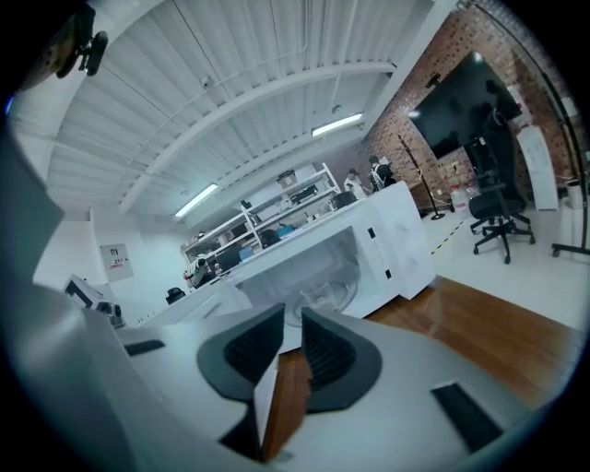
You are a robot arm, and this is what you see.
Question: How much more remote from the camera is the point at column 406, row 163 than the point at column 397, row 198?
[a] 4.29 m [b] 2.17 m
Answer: [b]

